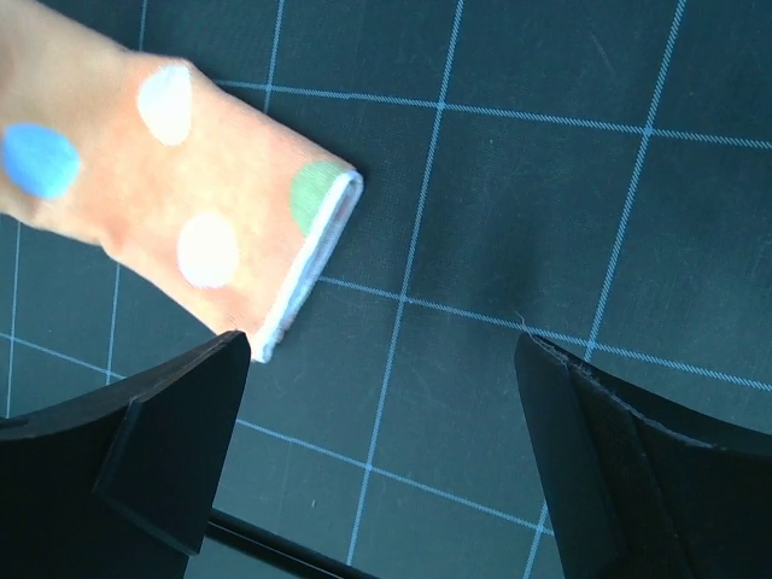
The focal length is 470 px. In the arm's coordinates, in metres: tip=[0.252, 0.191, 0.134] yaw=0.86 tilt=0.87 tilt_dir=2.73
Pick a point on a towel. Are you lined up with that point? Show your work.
Towel: at (133, 157)
Spot straight below the gripper: (456, 308)
Error right in the picture ≈ -0.200 m
Error up in the picture ≈ 0.092 m
Picture right, in the arm's axes = (cos(yaw), sin(yaw)) = (cos(0.86), sin(0.86)) = (0.652, 0.758)
Picture up, in the arm's axes = (-sin(yaw), cos(yaw)) = (-0.758, 0.652)
Move = error right × picture right + error up × picture up = -0.200 × (0.652, 0.758) + 0.092 × (-0.758, 0.652) = (-0.200, -0.092) m
New position = tip + move = (0.252, 0.191) + (-0.200, -0.092) = (0.052, 0.099) m
Distance to move = √((-0.200)² + (-0.092)²) = 0.220 m
Lined up (within 0.02 m)? 0.220 ≥ 0.02, so no
